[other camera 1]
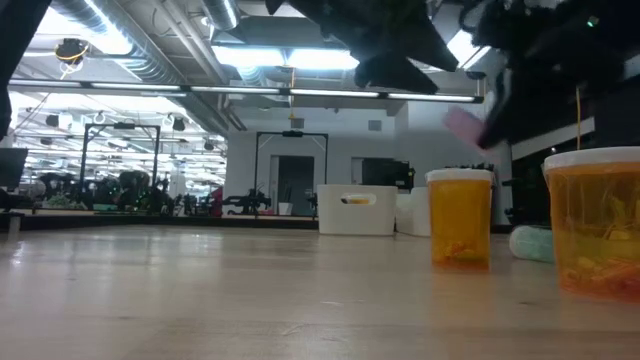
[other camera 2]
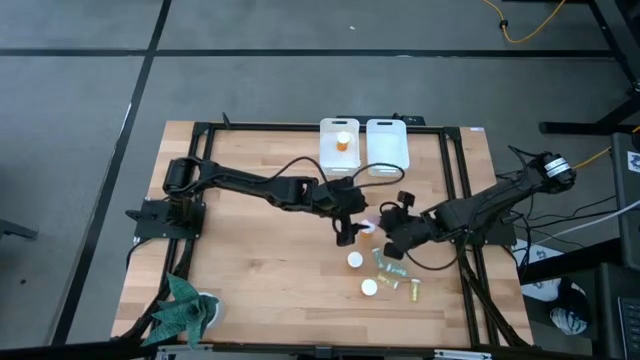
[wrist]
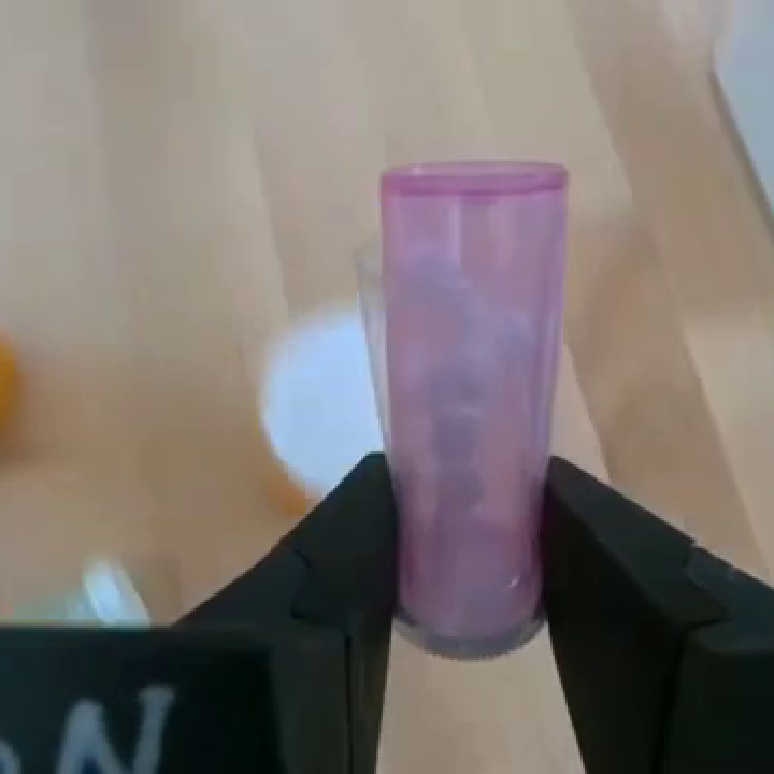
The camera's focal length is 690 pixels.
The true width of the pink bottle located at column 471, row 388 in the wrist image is 23 millimeters.
